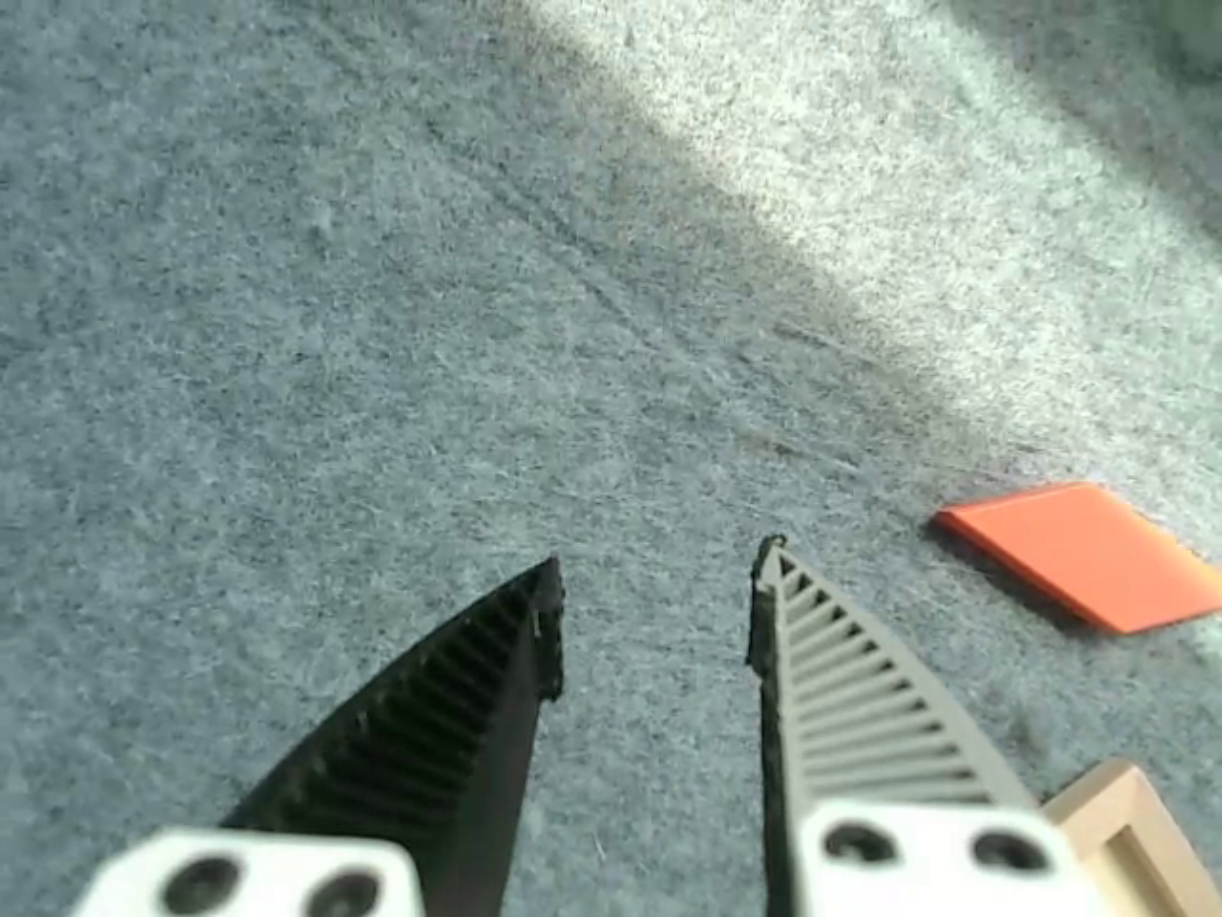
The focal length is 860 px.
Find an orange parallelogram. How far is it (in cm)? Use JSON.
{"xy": [1077, 554], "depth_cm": 19.1}
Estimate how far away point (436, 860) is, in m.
0.083
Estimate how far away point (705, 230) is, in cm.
19.4
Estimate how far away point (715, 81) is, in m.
0.197
